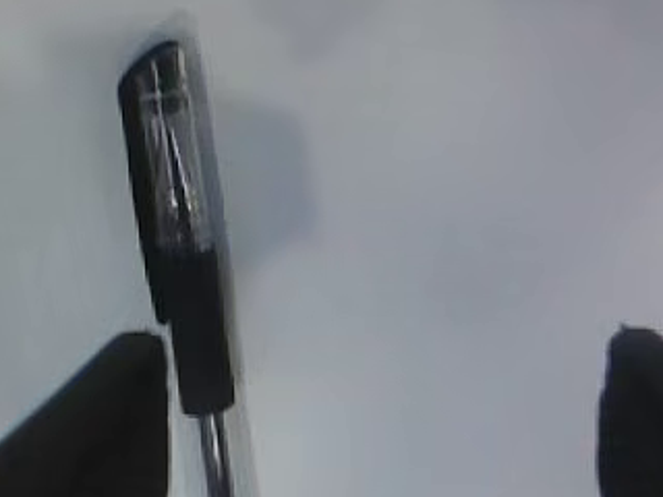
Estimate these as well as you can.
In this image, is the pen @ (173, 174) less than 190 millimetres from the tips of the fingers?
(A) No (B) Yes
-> B
